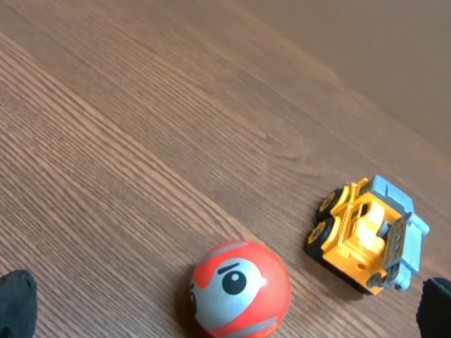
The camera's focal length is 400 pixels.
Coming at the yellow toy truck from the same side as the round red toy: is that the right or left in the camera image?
Left.
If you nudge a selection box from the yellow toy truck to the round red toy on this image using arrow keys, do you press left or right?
Left.
